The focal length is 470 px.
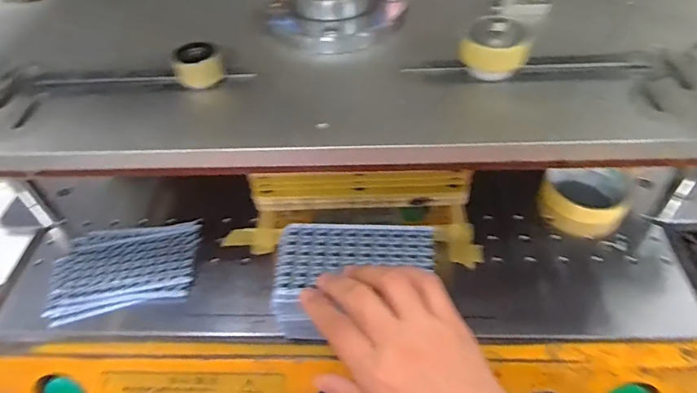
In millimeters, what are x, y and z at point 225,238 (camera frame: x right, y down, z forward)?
(-123, 42, 469)

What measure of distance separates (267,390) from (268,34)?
1.034 feet

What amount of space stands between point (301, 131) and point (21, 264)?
13.38 inches

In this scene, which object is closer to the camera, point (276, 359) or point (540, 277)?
point (276, 359)

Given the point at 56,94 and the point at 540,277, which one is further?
the point at 540,277

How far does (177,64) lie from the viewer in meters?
0.367

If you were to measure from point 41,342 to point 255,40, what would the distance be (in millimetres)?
325

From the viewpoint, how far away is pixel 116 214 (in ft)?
2.145

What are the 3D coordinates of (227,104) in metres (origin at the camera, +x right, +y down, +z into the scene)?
(-0.096, -0.073, 0.370)

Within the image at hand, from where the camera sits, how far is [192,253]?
0.451 m

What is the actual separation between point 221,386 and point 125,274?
142 mm

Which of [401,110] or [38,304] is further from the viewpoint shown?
[38,304]

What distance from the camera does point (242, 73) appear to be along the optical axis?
390mm

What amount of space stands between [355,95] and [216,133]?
109 mm

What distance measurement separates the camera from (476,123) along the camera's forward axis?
35.1cm

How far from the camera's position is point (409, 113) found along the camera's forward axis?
355 mm

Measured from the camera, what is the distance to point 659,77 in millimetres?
352

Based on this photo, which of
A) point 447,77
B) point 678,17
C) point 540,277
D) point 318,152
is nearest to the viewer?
point 318,152

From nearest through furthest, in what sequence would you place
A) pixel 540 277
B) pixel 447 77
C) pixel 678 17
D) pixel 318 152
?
1. pixel 318 152
2. pixel 447 77
3. pixel 678 17
4. pixel 540 277

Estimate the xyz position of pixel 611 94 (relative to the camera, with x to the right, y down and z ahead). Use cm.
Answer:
(19.4, -7.6, 34.5)

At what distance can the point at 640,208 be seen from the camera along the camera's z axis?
496 millimetres

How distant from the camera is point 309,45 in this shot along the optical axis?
419 mm

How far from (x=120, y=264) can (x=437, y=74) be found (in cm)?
34.0
